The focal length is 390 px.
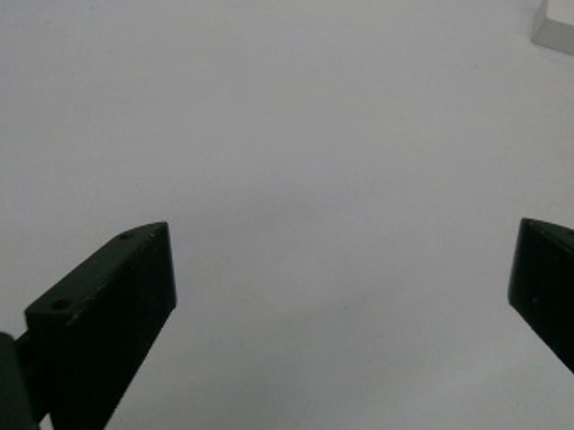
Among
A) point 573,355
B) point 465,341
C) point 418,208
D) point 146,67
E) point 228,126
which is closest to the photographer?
point 573,355

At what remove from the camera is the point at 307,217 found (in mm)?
195

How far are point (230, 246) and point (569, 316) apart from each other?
13.3cm

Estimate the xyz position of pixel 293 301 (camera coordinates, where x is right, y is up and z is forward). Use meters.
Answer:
(0.003, -0.037, 0.164)

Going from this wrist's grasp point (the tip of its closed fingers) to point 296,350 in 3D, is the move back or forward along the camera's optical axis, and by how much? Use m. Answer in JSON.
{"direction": "forward", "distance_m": 0.037}

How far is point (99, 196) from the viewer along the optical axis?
7.61 inches

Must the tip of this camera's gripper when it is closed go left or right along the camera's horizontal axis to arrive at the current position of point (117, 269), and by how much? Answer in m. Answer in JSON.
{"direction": "left", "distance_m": 0.046}

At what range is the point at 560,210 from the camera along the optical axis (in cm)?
21.4

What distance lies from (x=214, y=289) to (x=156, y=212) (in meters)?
0.052

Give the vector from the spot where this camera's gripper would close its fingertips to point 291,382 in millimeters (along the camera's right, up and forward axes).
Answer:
(-12, -54, 30)

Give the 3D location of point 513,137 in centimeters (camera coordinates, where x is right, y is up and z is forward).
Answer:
(15.3, 5.3, 25.6)

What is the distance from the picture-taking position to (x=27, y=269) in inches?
6.46

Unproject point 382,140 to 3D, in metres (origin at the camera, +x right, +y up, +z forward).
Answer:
(0.060, 0.046, 0.241)

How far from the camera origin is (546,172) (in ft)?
0.770

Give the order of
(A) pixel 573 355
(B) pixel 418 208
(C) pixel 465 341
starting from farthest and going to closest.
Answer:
(B) pixel 418 208 → (C) pixel 465 341 → (A) pixel 573 355

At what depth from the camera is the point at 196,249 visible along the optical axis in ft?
0.581

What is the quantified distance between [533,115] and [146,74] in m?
0.276

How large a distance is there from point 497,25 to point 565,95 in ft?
0.405

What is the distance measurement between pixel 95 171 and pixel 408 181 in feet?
0.550

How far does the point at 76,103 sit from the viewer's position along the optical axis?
0.786 feet

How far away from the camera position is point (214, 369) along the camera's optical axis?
0.144m

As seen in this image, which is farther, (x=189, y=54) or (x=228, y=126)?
(x=189, y=54)

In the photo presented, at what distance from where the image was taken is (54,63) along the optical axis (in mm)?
265

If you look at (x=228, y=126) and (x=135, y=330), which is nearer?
(x=135, y=330)

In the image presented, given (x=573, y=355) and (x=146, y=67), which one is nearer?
(x=573, y=355)

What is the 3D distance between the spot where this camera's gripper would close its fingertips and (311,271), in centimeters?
6.4
